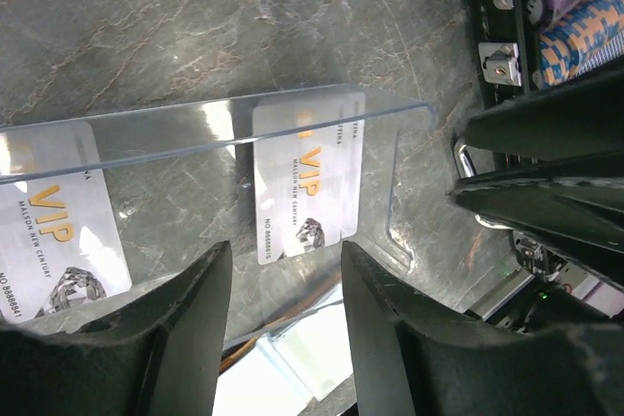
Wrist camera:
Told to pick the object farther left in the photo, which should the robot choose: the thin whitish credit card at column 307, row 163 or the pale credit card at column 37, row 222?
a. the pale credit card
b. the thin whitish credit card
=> a
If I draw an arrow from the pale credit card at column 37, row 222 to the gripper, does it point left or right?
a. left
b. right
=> b
